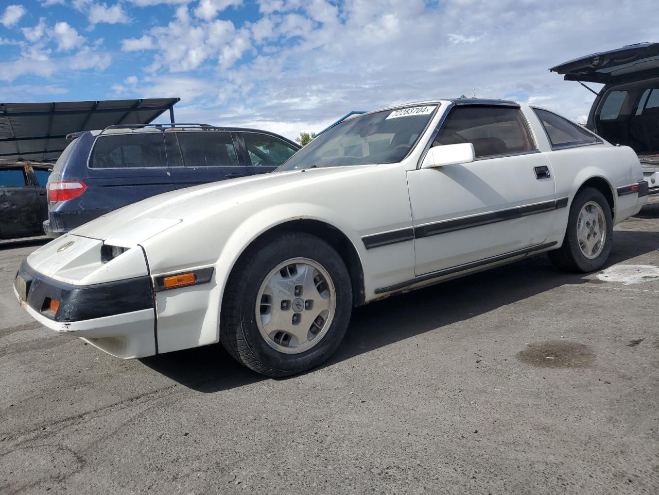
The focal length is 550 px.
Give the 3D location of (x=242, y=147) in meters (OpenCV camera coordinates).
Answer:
(-1.04, -1.19, 6.54)

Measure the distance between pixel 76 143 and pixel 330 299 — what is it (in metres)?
4.15

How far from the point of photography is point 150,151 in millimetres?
6000

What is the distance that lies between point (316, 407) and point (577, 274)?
299 centimetres

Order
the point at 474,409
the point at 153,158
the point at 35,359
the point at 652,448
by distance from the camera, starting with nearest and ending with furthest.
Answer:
the point at 652,448
the point at 474,409
the point at 35,359
the point at 153,158

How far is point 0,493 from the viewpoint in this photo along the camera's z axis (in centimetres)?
188

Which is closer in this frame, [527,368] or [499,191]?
[527,368]

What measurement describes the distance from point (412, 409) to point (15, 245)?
1017 cm

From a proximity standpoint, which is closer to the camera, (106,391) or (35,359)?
(106,391)

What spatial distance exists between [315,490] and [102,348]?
4.33ft

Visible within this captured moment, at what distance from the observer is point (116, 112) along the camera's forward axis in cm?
1748

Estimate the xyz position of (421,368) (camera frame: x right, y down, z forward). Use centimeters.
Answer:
(46, 61, 275)

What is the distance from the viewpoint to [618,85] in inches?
326

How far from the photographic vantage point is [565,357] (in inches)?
109

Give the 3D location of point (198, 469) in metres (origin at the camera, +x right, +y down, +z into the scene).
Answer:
(-0.46, 0.79, 1.94)

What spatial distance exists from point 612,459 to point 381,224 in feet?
5.21

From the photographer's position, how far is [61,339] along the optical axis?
144 inches

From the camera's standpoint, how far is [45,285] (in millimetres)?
2523

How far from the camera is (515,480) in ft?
5.79

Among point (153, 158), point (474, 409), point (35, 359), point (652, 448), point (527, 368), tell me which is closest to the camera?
point (652, 448)

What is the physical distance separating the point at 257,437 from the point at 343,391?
53 centimetres

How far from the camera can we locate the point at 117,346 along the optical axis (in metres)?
2.46
